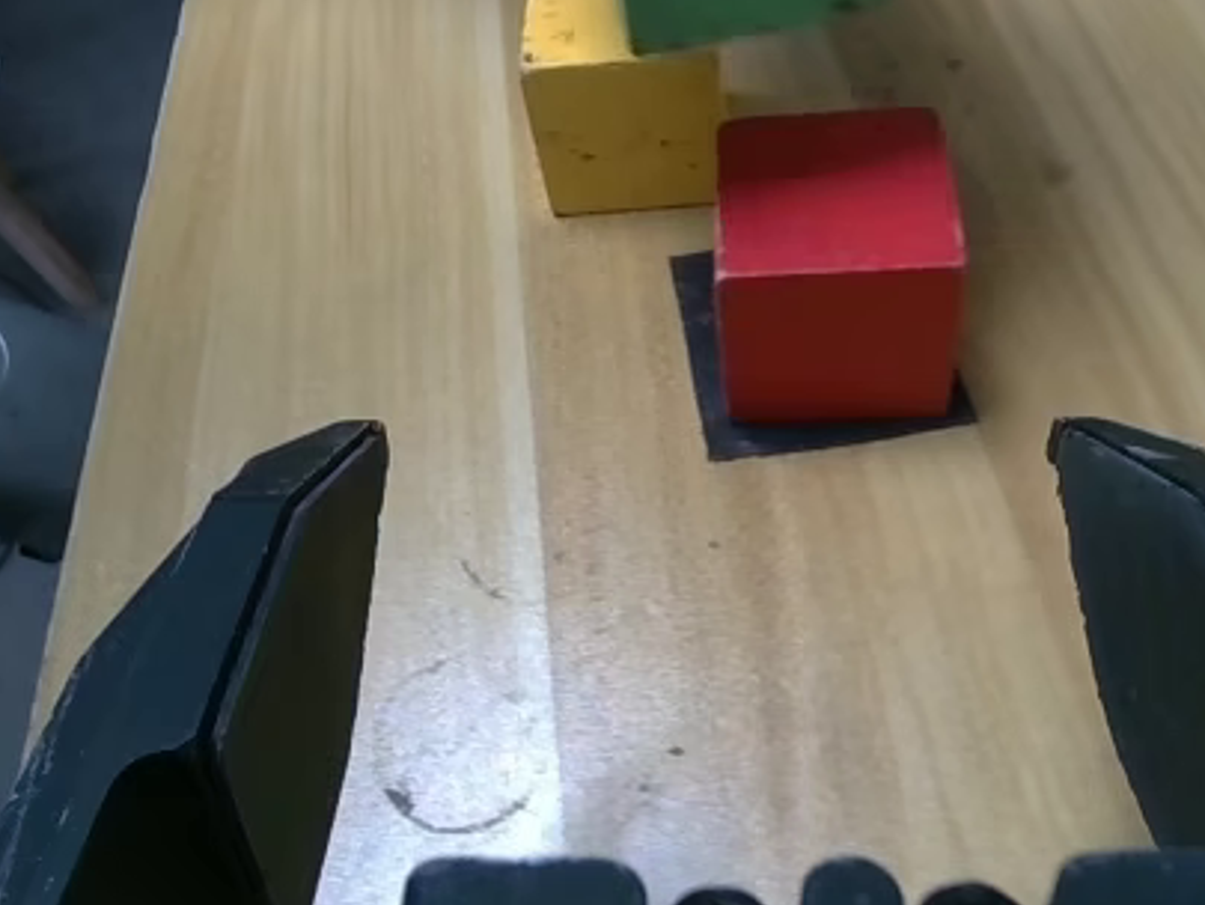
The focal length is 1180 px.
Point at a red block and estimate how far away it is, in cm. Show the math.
Pixel: (840, 224)
Opposite edges: (840, 114), (840, 418)
Size in the image = 418 − 114 = 304 px
Real size ≈ 5.4 cm
Depth = focal length × real size / size in the image = 1180 × 5.4 / 304 = 21.0 cm
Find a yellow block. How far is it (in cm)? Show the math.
Pixel: (623, 120)
Opposite edges: (525, 90), (718, 77)
Size in the image = √((718 − 525)² + (90 − 77)²) = 193 px
Real size ≈ 3.8 cm
Depth = focal length × real size / size in the image = 1180 × 3.8 / 193 = 23.2 cm
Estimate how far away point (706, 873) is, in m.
0.170
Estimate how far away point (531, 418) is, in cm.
22.6
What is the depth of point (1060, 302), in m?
0.227
